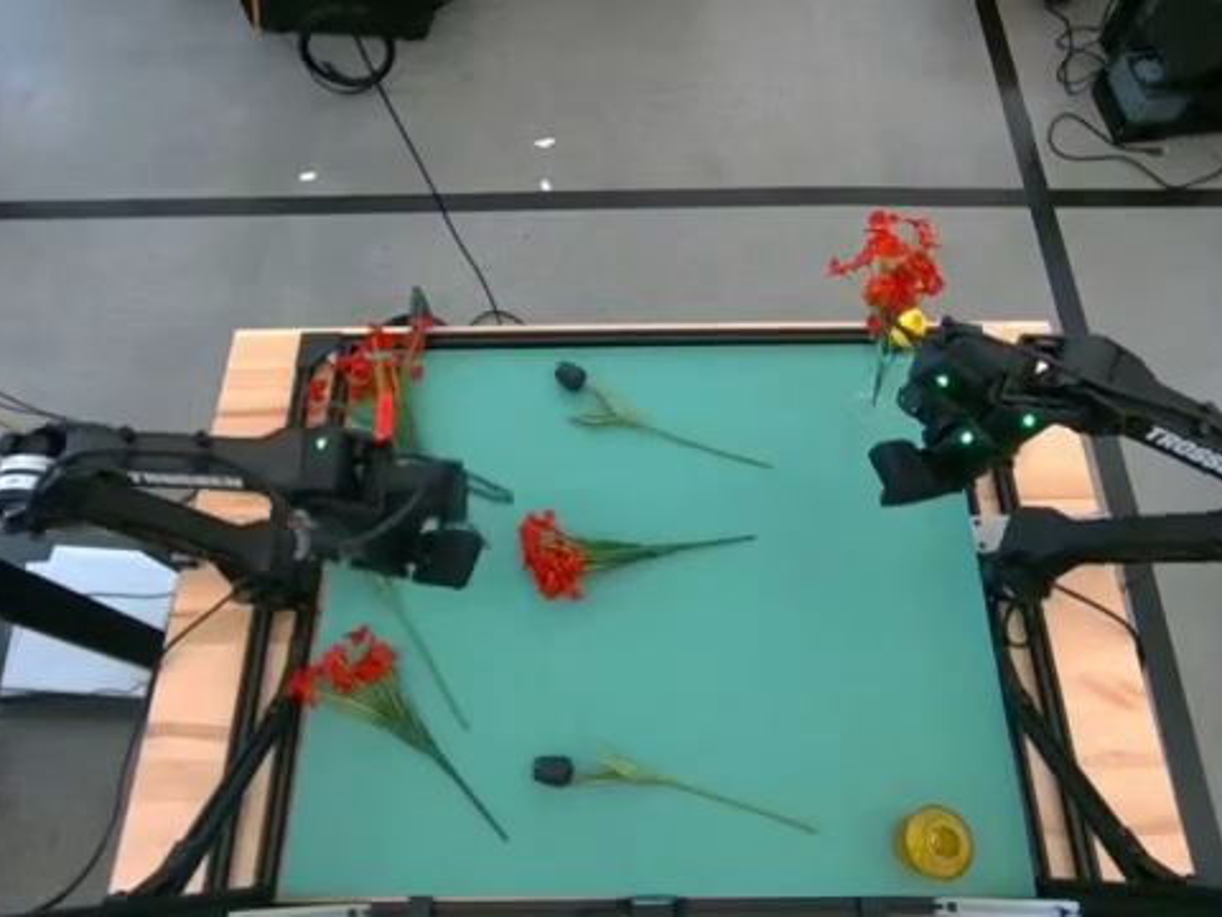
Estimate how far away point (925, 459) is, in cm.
79.2
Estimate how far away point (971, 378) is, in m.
0.716
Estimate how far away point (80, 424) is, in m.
0.671
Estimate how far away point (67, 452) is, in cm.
66.0
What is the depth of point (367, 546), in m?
0.809
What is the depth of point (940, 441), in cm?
79.6
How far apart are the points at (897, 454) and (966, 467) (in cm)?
7.5
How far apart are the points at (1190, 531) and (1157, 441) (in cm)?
16.6
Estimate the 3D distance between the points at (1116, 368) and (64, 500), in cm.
88.1
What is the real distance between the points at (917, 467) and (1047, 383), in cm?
14.1
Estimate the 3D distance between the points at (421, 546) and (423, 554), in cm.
0.9
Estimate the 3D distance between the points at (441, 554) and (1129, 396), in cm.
64.5
